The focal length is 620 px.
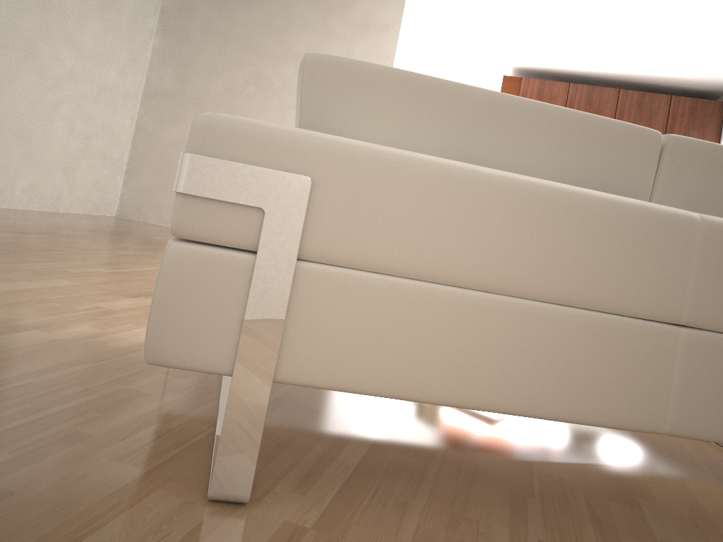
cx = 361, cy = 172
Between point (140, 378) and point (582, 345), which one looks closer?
point (582, 345)

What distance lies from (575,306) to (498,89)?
8204 mm

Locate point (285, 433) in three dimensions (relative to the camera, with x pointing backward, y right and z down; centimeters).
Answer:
(-125, -15, 53)

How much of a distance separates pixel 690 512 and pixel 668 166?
694 millimetres

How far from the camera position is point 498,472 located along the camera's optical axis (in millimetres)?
1257

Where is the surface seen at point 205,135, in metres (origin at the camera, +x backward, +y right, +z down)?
(-0.93, -0.23, -0.06)

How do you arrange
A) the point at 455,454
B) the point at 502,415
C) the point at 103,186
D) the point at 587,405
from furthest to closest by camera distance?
the point at 103,186
the point at 502,415
the point at 455,454
the point at 587,405

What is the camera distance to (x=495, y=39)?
24.0 ft

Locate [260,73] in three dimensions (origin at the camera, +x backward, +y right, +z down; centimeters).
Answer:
(-591, -97, -94)

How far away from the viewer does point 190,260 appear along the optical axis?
36.3 inches

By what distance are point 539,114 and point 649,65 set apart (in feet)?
22.4

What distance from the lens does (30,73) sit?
482cm

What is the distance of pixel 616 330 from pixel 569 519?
1.17ft

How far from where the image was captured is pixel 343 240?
966mm

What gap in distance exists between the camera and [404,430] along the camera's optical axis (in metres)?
1.41

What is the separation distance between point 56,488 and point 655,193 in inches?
45.4

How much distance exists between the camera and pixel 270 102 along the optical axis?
5850 mm

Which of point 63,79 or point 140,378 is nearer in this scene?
point 140,378

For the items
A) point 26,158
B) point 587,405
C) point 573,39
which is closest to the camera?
point 587,405

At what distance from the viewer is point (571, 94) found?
807cm

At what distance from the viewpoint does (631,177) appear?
4.00ft

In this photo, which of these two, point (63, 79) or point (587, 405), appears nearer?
point (587, 405)

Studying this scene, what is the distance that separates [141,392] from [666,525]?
1073mm
